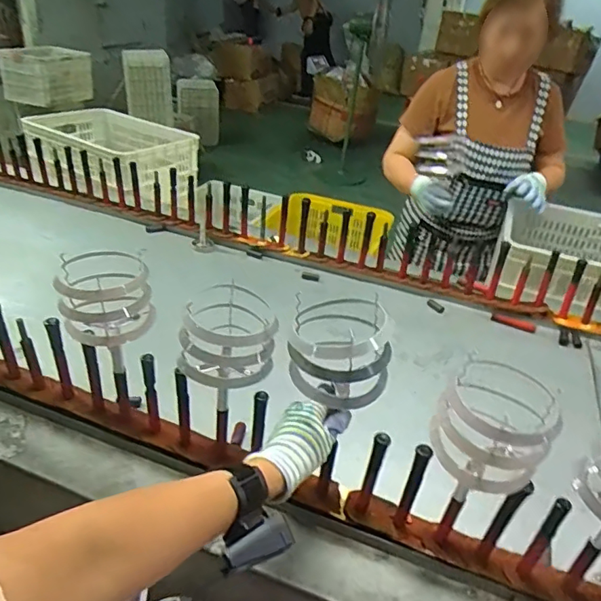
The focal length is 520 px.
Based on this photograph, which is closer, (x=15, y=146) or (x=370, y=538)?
(x=370, y=538)

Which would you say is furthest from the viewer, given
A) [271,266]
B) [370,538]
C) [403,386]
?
[271,266]

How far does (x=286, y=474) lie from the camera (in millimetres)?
525

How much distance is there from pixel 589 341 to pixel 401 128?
2.627ft

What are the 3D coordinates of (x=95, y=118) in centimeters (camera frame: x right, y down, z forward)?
(-85.3, -75.7, 215.4)

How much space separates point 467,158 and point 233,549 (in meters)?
1.26

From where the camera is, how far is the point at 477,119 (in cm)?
152.0

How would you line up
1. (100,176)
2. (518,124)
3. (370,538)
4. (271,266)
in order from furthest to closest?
(100,176) > (518,124) > (271,266) > (370,538)

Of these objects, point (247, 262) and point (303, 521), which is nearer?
point (303, 521)

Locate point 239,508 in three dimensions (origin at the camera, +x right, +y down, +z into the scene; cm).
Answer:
(-5.7, 19.4, 48.4)

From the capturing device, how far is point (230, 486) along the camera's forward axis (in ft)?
1.58

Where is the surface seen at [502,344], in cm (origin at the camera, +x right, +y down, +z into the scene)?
(42.7, 9.2, 109.2)

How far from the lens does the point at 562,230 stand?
1.56 m

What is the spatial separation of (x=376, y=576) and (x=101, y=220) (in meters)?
1.26

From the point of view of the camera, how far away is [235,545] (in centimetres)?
47.9

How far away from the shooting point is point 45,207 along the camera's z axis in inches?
63.37

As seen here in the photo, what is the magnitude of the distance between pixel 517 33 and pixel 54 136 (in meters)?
1.57

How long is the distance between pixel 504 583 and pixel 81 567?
511 millimetres

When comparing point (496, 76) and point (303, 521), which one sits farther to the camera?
point (496, 76)

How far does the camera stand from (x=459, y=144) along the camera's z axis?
140.4 centimetres

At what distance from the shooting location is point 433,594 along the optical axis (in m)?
0.63

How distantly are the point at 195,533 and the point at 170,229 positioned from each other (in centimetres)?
114.9

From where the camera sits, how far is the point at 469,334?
1.11 m
